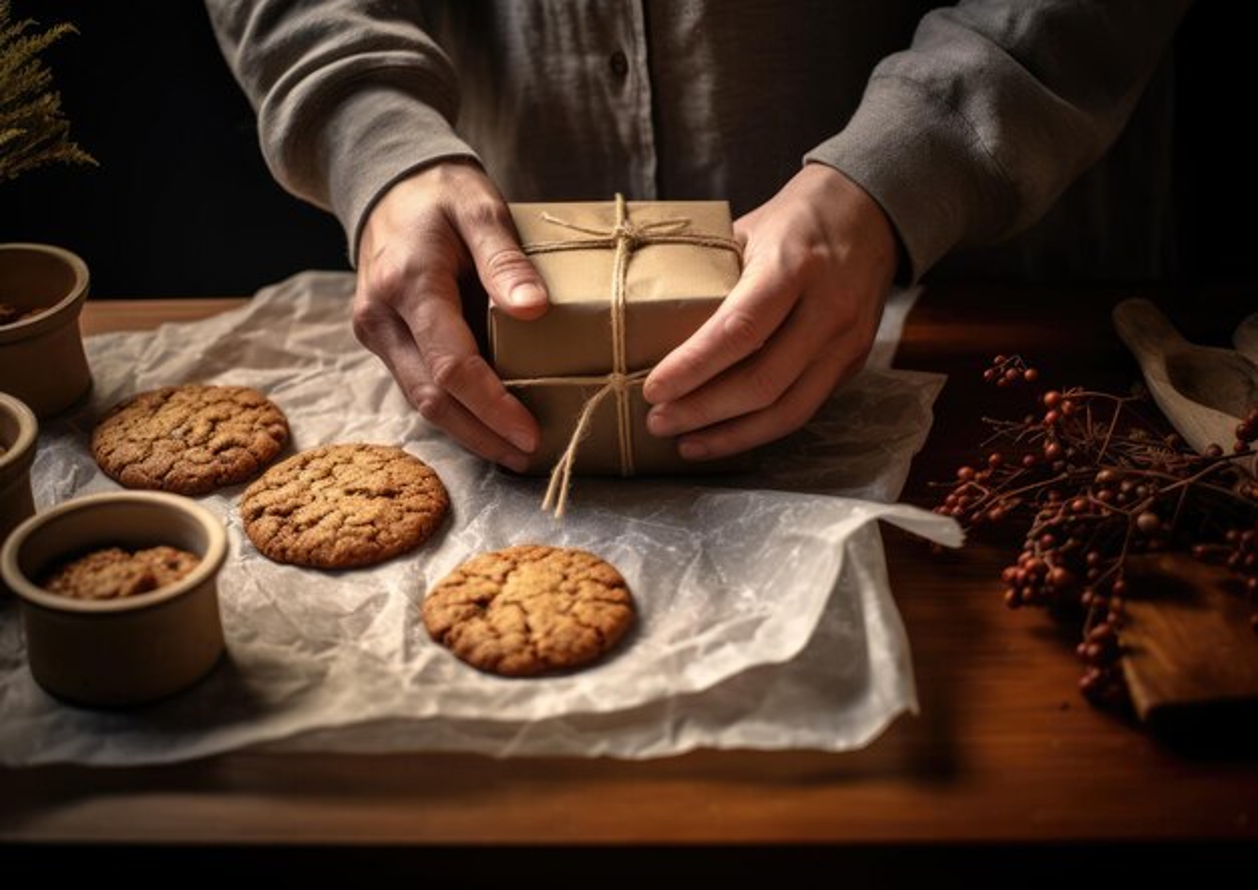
Q1. Find the distance between the brown paper wrapped gift box and the camera. I need it in inches. Number only.
A1. 35.7

Q2. Taking depth into account, what's the distance between the brown paper wrapped gift box seen at 583,320 and pixel 748,358, in inches? Number only.
A2. 3.1

Q3. distance camera pixel 748,358
I need it in inches. Number only.
A3. 36.1

Q4. Compared with pixel 1196,605, is pixel 851,49 closer to the camera?
A4. no

Q5. What's the distance between pixel 1196,605 and pixel 845,535, in inches? Number only.
A5. 5.9

Q6. Camera-to-pixel 845,535 range, in inches? Number only.
A6. 33.8

